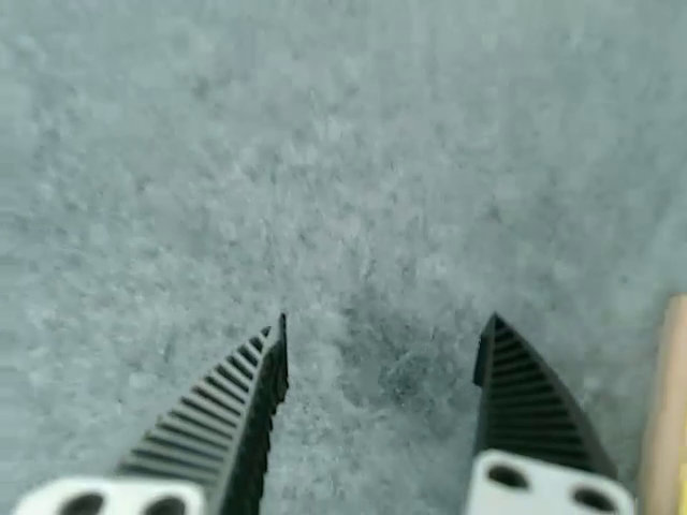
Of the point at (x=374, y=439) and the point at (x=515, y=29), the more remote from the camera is the point at (x=515, y=29).
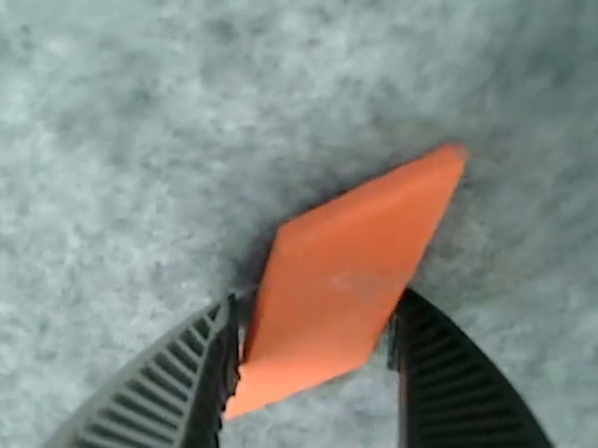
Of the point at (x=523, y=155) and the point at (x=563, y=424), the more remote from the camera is the point at (x=563, y=424).
